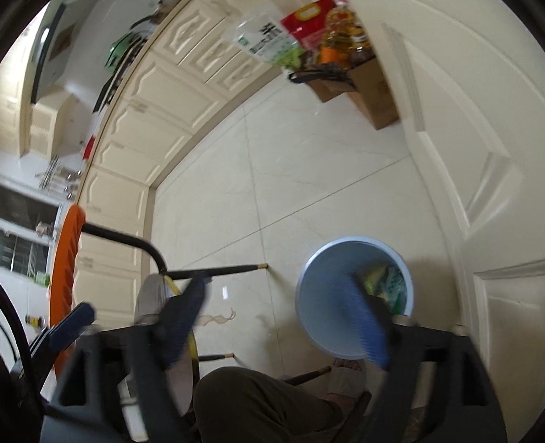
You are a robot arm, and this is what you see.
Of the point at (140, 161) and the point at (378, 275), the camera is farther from the point at (140, 161).
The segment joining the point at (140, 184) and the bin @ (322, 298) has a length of one hundred ninety-nine centimetres.
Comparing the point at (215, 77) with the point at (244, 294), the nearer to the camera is the point at (244, 294).
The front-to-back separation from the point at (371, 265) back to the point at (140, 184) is one hundred twenty-nine centimetres.
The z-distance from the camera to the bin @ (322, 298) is fifty-two centimetres.
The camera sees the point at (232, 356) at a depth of eighty-six centimetres.
